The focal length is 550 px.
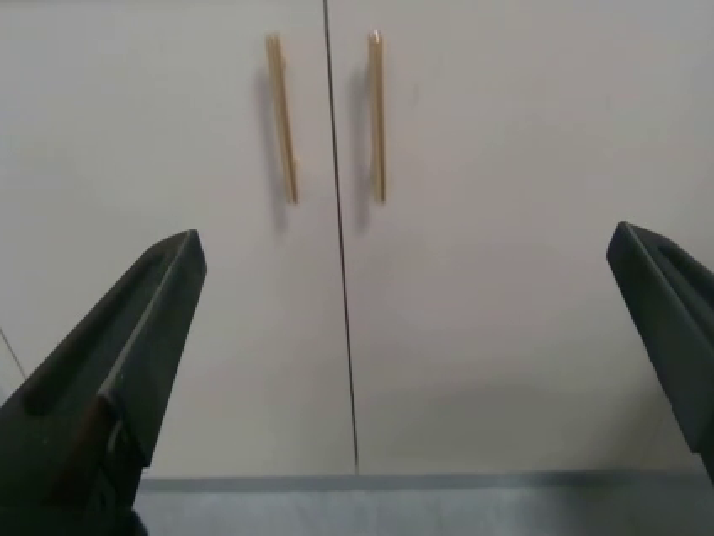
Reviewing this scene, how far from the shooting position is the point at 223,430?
0.687m

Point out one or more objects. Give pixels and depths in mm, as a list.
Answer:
- cabinet doors [327,213]: 511 mm

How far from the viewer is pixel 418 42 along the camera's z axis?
425 mm

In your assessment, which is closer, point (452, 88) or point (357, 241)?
point (452, 88)

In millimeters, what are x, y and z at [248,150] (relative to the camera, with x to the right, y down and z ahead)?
(-93, -101, 477)

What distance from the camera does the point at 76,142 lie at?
0.475 m

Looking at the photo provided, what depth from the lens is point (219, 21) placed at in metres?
0.418

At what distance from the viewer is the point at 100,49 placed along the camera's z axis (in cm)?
43.1

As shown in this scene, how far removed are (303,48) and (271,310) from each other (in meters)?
0.266

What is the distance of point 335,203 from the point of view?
505 millimetres

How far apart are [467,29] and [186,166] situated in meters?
0.260

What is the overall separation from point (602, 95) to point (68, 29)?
42.4 centimetres

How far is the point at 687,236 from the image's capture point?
1.722 ft

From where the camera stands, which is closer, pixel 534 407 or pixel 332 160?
pixel 332 160

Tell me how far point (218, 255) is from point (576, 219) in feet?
1.128

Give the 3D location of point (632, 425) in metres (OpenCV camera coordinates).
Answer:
(0.345, 0.198, 0.679)

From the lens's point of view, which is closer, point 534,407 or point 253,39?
point 253,39

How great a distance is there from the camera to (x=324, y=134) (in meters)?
0.468
